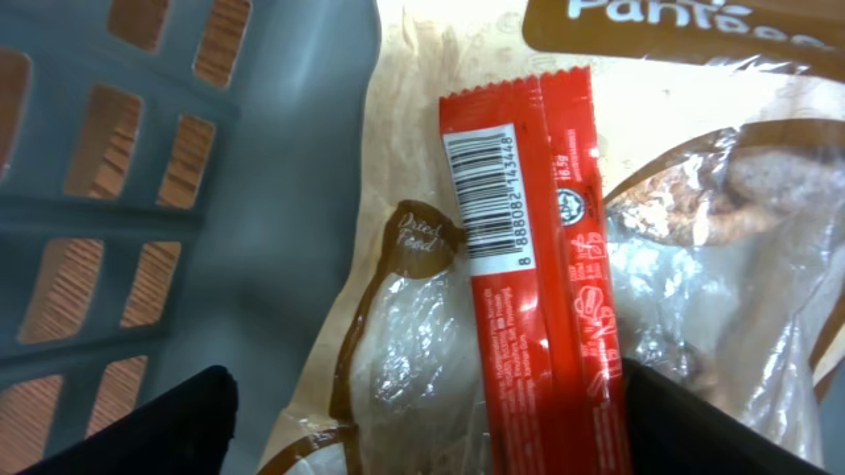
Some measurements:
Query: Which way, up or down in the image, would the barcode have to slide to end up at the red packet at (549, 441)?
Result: down
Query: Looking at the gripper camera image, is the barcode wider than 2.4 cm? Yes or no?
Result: no
